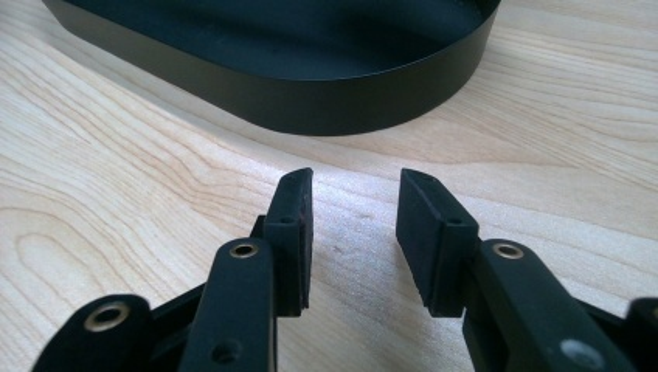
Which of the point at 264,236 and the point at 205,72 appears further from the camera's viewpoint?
the point at 205,72

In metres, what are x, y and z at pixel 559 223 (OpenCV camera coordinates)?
(0.078, 0.013, 0.112)

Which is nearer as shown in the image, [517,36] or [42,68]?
[517,36]

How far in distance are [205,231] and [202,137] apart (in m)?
0.05

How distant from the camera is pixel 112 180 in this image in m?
0.14

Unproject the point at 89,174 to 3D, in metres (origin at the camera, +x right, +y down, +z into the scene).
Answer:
(-0.103, -0.005, 0.144)

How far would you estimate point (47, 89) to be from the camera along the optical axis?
0.18m

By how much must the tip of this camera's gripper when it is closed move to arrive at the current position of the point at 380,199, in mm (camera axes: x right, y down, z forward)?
(10, -2, 12)

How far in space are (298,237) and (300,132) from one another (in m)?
0.08

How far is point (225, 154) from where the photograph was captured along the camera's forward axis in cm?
14.3

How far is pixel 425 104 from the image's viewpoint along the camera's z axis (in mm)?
139

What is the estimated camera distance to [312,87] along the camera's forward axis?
0.12 meters

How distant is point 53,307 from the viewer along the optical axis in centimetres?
11.3

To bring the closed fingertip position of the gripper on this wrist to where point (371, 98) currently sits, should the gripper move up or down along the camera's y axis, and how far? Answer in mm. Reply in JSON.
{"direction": "up", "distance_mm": 39}

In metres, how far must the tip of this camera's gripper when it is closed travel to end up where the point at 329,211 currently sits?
0.01

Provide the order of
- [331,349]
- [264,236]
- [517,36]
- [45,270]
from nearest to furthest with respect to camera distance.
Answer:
[264,236]
[331,349]
[45,270]
[517,36]

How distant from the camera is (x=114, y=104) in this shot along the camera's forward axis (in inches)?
6.60

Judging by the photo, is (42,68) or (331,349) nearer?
(331,349)

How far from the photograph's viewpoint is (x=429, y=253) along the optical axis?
3.03 inches

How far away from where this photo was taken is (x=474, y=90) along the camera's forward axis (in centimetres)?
14.9

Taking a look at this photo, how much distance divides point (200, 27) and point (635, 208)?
220 mm

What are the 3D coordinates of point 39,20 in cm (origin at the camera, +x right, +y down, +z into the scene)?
(-19.1, -10.9, 22.2)

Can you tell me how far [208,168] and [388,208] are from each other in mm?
75

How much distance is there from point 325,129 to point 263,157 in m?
0.03

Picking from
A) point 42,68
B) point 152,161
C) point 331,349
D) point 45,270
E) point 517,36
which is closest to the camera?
point 331,349

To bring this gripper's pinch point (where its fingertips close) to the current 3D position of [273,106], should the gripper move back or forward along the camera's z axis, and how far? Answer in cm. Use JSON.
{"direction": "forward", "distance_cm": 2.0}
